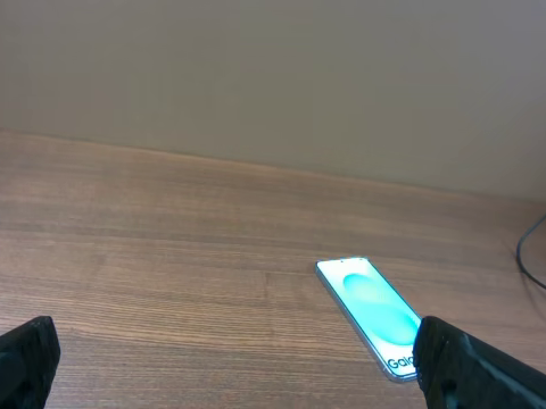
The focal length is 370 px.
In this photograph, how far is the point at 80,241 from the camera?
364 millimetres

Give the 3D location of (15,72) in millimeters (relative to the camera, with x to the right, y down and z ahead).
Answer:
(-379, -195, 507)

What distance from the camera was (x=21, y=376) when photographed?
0.245 feet

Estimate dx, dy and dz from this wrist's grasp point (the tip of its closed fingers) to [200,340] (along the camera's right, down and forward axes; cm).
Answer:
(-5.0, 7.7, 20.1)

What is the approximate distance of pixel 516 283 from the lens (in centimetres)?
47.8

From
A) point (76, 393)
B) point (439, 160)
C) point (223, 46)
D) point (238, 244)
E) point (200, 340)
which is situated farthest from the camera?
point (439, 160)

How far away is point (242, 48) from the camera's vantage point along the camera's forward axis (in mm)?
535

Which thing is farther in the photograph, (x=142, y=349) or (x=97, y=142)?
(x=97, y=142)

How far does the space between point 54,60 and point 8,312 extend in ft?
1.29

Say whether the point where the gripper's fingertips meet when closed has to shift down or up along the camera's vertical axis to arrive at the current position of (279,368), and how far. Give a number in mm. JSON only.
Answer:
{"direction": "down", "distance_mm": 95}

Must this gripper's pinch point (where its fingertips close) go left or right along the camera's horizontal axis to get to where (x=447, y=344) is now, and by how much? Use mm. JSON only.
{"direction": "right", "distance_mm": 48}

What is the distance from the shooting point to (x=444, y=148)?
26.10 inches

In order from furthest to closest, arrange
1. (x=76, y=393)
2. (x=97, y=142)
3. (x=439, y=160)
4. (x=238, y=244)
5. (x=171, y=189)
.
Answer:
(x=439, y=160)
(x=97, y=142)
(x=171, y=189)
(x=238, y=244)
(x=76, y=393)

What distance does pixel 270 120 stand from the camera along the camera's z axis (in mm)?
597

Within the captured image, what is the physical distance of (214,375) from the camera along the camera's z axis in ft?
0.89

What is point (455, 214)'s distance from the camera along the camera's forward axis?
620 mm

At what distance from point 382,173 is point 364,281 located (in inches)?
12.70

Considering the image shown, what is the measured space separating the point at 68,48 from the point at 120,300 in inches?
15.59

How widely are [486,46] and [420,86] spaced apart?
0.346ft

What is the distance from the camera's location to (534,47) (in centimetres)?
59.0

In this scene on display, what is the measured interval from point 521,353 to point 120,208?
1.461 feet

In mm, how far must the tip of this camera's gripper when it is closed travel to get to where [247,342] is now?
225

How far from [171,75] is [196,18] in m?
0.09

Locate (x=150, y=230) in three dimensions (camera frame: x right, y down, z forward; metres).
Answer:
(-0.139, 0.029, 0.408)

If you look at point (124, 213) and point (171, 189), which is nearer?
point (124, 213)

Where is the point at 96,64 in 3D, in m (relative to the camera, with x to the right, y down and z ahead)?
(-0.259, -0.206, 0.517)

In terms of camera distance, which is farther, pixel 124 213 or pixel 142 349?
pixel 124 213
